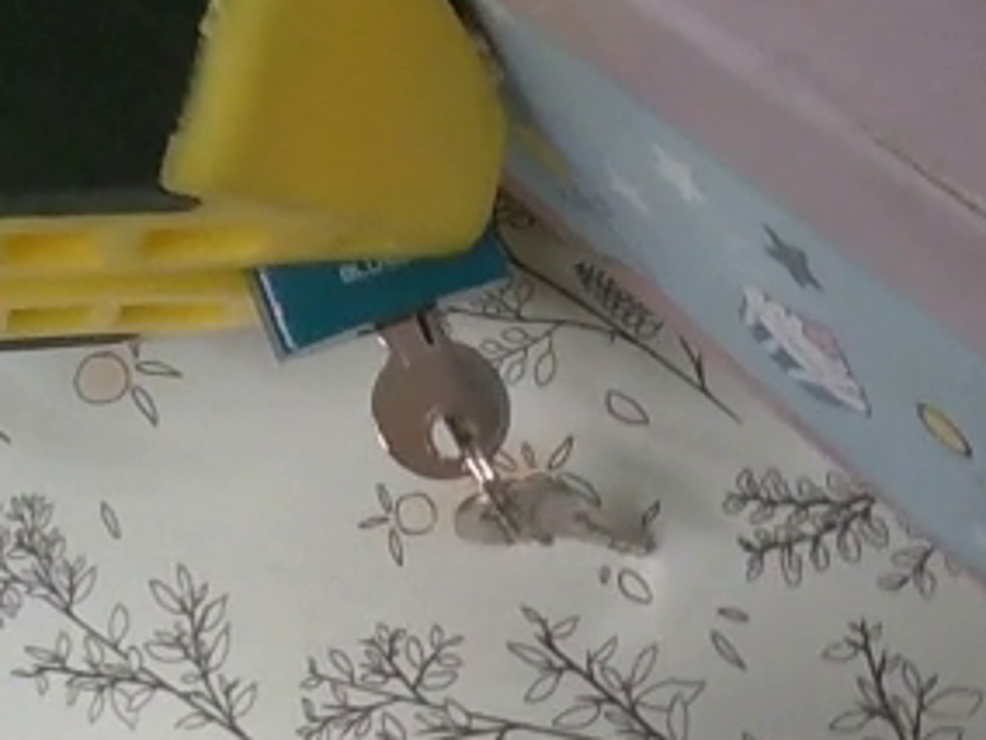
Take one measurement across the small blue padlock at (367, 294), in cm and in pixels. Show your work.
Actual size ≈ 2.5 cm
Edge pixels: (265, 313), (507, 269)
Apparent size = √((507 - 265)² + (313 - 269)²) = 246 px
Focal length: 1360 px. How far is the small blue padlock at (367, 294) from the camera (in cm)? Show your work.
Depth = focal length × actual size / apparent size = 1360 × 2.5 / 246 = 13.8 cm
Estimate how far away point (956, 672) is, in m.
0.160
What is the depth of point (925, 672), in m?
0.161
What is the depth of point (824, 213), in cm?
9.9
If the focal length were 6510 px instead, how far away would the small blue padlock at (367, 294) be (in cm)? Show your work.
Depth = focal length × actual size / apparent size = 6510 × 2.5 / 246 = 66.2 cm
